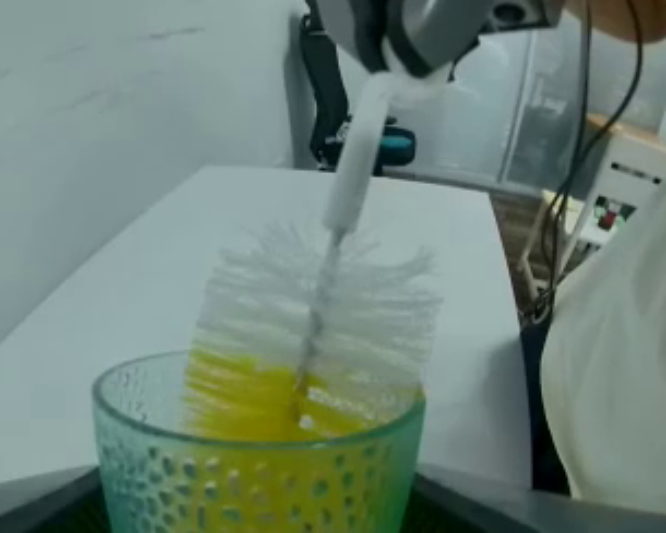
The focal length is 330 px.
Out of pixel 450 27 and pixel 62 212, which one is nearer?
pixel 450 27

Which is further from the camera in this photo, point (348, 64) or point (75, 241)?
point (348, 64)

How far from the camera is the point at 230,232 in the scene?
48.1 cm

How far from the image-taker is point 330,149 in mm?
1796

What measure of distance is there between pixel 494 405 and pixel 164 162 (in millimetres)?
910

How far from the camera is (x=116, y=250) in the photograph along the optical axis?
43.9 centimetres

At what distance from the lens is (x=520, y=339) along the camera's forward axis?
1.153 ft

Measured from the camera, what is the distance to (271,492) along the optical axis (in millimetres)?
56

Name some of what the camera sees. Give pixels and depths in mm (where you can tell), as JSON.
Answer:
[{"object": "brush", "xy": [317, 313]}, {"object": "cup", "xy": [256, 510], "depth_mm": 55}]

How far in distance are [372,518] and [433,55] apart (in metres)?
0.133

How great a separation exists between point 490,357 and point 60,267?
75.2 centimetres

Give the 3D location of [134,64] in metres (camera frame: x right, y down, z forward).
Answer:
(-0.442, -0.506, 0.642)

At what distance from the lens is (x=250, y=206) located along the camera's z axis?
54.7 centimetres

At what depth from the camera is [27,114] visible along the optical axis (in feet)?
1.350

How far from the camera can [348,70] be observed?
6.325ft

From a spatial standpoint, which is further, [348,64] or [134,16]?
[348,64]

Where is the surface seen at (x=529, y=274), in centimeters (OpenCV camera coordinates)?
(96.5, 2.0, 158.5)

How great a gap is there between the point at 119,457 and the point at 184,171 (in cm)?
99.8
